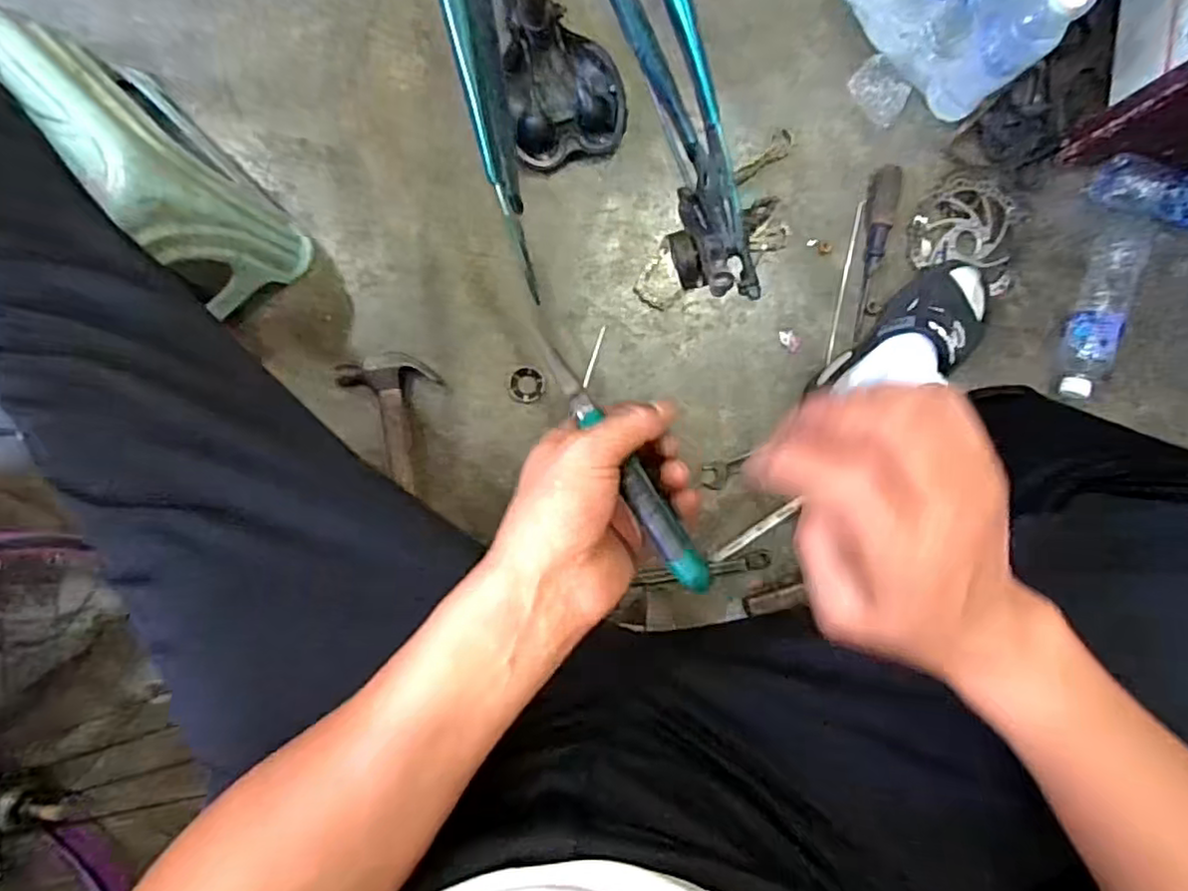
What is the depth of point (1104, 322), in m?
0.835
